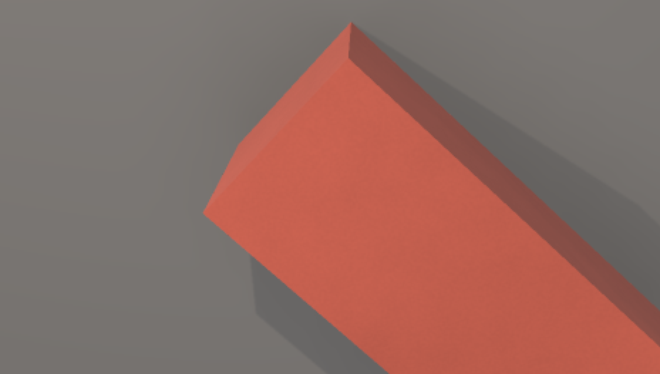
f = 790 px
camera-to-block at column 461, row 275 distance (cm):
18.5
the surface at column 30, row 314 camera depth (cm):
25.9
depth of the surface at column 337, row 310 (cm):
18.9
